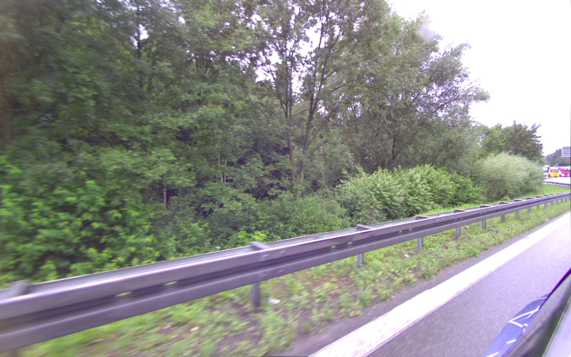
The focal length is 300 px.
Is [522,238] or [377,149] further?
[377,149]

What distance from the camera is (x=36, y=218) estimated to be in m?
5.62

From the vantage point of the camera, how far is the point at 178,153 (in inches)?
338

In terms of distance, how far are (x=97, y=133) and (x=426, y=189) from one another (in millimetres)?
15409

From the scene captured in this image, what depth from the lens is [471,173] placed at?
21914 mm

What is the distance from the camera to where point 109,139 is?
31.7 ft

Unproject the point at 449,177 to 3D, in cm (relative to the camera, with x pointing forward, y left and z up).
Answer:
(1775, -1011, -13)

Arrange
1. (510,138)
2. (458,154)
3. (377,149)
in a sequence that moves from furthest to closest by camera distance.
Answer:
1. (510,138)
2. (377,149)
3. (458,154)

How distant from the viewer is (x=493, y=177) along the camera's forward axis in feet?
80.7

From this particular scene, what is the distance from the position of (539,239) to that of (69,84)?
1108 centimetres

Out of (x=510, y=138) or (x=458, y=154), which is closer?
(x=458, y=154)

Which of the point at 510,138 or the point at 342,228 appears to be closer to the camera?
the point at 342,228

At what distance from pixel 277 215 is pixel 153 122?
4.83 meters

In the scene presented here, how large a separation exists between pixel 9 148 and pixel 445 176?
19723 millimetres

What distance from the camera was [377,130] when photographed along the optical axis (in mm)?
22425

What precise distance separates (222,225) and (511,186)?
3050 centimetres

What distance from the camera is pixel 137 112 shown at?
25.3ft

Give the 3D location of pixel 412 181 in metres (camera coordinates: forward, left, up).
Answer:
(15.94, -7.04, -0.32)

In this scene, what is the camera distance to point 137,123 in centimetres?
762

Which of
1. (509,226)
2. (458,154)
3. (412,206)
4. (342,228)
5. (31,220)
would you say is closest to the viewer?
(31,220)

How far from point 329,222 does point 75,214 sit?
8.04m

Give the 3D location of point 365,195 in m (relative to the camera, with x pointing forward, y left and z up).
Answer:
(13.51, -3.86, -0.87)

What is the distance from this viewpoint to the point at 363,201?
1381cm
